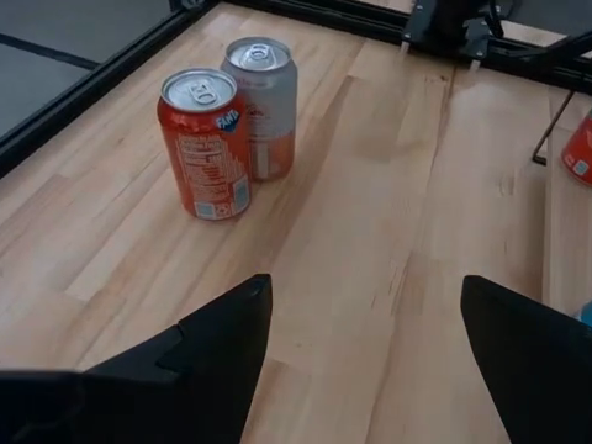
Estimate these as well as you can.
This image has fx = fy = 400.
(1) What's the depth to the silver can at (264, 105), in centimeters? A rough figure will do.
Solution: Roughly 34cm
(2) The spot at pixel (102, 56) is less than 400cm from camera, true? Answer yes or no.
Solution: Yes
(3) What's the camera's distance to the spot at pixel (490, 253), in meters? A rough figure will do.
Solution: Roughly 0.36m
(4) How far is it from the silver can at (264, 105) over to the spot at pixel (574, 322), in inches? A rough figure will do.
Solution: Roughly 12in
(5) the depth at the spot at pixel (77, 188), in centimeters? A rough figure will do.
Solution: Roughly 40cm
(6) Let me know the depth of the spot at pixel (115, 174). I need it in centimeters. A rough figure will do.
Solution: Roughly 41cm
